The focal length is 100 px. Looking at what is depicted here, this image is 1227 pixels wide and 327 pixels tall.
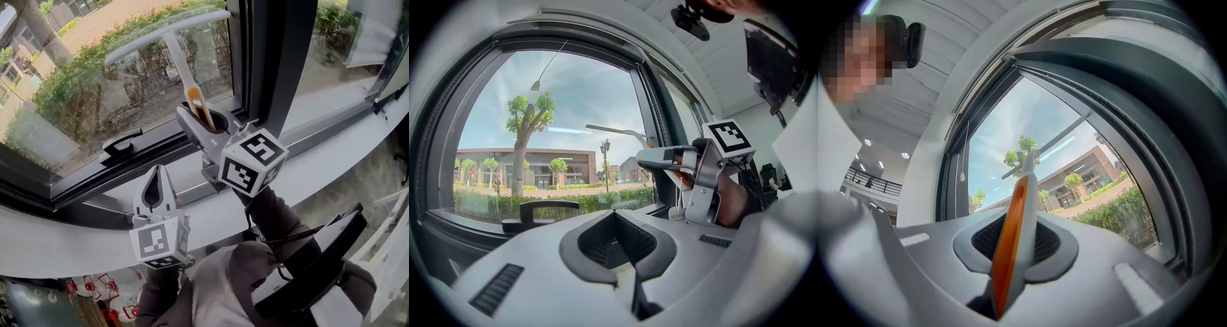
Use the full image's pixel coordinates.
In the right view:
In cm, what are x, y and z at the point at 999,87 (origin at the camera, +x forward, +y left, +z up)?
(41.9, 10.7, 37.9)

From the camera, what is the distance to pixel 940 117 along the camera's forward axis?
2.839 feet

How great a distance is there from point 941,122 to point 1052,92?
115.9 centimetres

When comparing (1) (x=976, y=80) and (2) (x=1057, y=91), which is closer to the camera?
(2) (x=1057, y=91)

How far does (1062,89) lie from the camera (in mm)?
171

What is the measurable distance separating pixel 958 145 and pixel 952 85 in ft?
2.938

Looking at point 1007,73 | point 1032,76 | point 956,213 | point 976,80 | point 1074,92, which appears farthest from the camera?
point 976,80

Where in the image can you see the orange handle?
[1014, 242]

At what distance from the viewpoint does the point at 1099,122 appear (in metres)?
0.127

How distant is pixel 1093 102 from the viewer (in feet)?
0.368

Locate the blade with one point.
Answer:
(1057, 138)

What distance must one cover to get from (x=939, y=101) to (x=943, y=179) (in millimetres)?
1165

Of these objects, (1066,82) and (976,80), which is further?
(976,80)

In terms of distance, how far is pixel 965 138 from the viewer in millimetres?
623

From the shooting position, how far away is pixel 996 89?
1.396ft

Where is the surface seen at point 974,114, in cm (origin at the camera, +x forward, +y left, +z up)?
(50.1, 26.7, 27.4)

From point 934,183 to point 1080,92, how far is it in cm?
87.6

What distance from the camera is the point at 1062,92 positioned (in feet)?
0.602

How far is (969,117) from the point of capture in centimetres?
52.2
